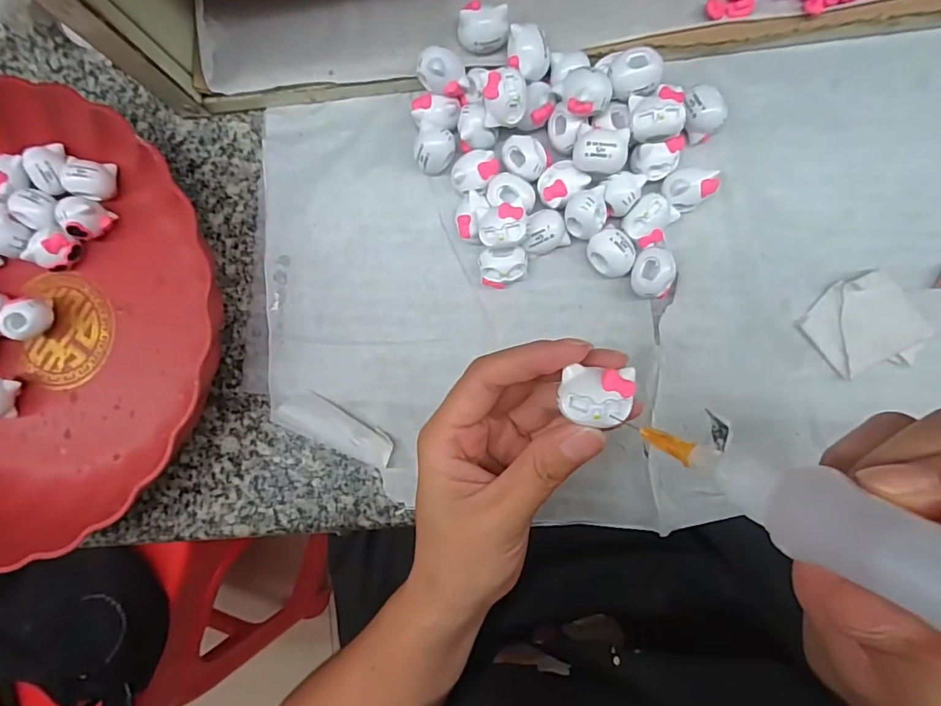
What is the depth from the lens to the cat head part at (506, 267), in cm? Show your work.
Edges: (479, 267), (527, 267)
Physical size across the line of sight ≈ 2.6 cm
Size in pixels = 527 − 479 = 48 px
Focal length ≈ 490 px
Depth = focal length × physical size / size in pixels = 490 × 2.6 / 48 = 26.5 cm
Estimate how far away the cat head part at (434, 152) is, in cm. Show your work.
Edges: (432, 127), (432, 176)
Physical size across the line of sight ≈ 2.6 cm
Size in pixels = 176 − 127 = 49 px
Depth = focal length × physical size / size in pixels = 490 × 2.6 / 49 = 26.0 cm
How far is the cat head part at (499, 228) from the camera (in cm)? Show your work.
Edges: (477, 225), (527, 225)
Physical size across the line of sight ≈ 2.4 cm
Size in pixels = 527 − 477 = 50 px
Depth = focal length × physical size / size in pixels = 490 × 2.4 / 50 = 23.5 cm
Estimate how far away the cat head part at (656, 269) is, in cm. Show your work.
Edges: (653, 247), (653, 298)
Physical size across the line of sight ≈ 2.6 cm
Size in pixels = 298 − 247 = 51 px
Depth = focal length × physical size / size in pixels = 490 × 2.6 / 51 = 25.0 cm
